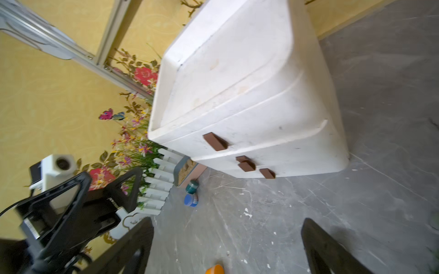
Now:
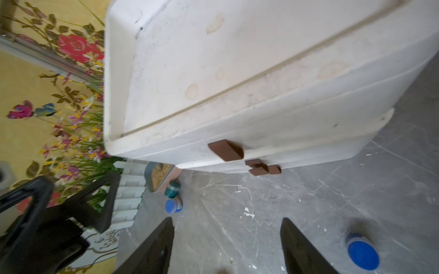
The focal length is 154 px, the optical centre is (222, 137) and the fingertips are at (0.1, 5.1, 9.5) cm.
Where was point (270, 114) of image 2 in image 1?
[225, 112]
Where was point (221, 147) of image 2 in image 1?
[211, 139]
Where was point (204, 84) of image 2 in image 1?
[202, 98]
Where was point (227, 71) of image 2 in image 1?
[213, 91]
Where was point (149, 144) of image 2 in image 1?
[169, 131]
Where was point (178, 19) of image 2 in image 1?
[199, 60]
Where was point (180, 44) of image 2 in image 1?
[196, 75]
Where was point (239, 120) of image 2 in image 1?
[212, 117]
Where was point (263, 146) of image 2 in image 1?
[241, 142]
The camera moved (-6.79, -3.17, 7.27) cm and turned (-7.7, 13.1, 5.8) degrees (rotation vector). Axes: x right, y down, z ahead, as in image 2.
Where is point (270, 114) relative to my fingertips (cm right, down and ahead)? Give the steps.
Same point in image 1: (225, 112)
Lens distortion: small
With the camera's turn undone = (225, 112) rotated by (7.7, -13.1, -5.8) degrees = (185, 91)
Shift in x = 185 − 270 = -85 px
Pixels from centre = 185 − 222 = -37 px
Depth = (focal length × move right − pixels from centre × move ahead) / shift = (154 × (-6.79) − (-37) × 7.27) / (-85) = (-1045.66 − (-268.99)) / (-85) = -776.67 / (-85) = 9.1 cm
Right of the camera = (x − centre x) × depth / focal length = (270 − 222) × 9.1 / 154 = 2.8 cm
Down from the camera = (y − centre y) × depth / focal length = (114 − 137) × 9.1 / 154 = -1.4 cm
From the fingertips = (right, down, depth) − fingertips = (2.8, -1.4, 9.1) − (0.1, 5.1, 9.5) = (2.7, -6.5, -0.4) cm
Would closing now pinch that exact spot? no
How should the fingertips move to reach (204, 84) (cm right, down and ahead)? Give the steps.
Same point in image 1: (202, 98)
Lens distortion: small
With the camera's turn undone = (202, 98) rotated by (7.7, -13.1, -5.8) degrees = (157, 76)
Shift in x = 157 − 204 = -47 px
Pixels from centre = 157 − 222 = -65 px
Depth = (focal length × move right − pixels from centre × move ahead) / shift = (154 × (-6.79) − (-65) × 7.27) / (-47) = (-1045.66 − (-472.55)) / (-47) = -573.11 / (-47) = 12.2 cm
Right of the camera ≈ -1.5 cm
Down from the camera ≈ -4.0 cm
From the fingertips = (right, down, depth) − fingertips = (-1.5, -4.0, 12.2) − (0.1, 5.1, 9.5) = (-1.6, -9.1, 2.7) cm
Would closing now pinch that exact spot? no
